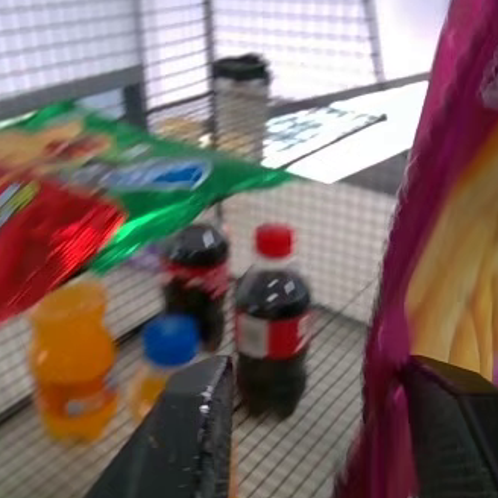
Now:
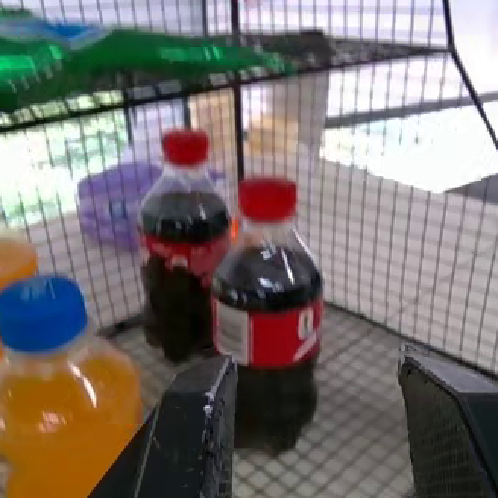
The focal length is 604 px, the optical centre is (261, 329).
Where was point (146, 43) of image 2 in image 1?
[229, 175]
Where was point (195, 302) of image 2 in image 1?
[206, 311]
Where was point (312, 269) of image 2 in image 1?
[305, 286]
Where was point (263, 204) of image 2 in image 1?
[272, 245]
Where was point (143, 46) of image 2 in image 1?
[228, 178]
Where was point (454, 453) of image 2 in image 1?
on the gripper
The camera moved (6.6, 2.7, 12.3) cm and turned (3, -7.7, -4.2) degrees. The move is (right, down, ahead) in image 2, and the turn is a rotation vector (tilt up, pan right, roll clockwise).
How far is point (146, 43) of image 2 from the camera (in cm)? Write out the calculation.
In image 1: (229, 175)
Lens distortion: small
Corrected for the turn = (229, 175) rotated by (-3, 7.7, 4.2) degrees = (320, 209)
Disparity in x = 320 - 146 = 174 px
Pixels from centre = 320 - 261 = 59 px
Depth = (focal length × move right - pixels from centre × move ahead) / disparity = (604 × 6.6 - 59 × 12.3) / 174 = (3986.4 - 725.7) / 174 = 3260.7 / 174 = 18.7 cm
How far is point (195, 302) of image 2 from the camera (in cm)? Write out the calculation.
In image 1: (206, 311)
Lens distortion: small
Corrected for the turn = (206, 311) rotated by (-3, 7.7, 4.2) degrees = (288, 342)
Disparity in x = 288 - 195 = 93 px
Pixels from centre = 288 - 261 = 27 px
Depth = (focal length × move right - pixels from centre × move ahead) / disparity = (604 × 6.6 - 27 × 12.3) / 93 = (3986.4 - 332.1) / 93 = 3654.3 / 93 = 39.3 cm
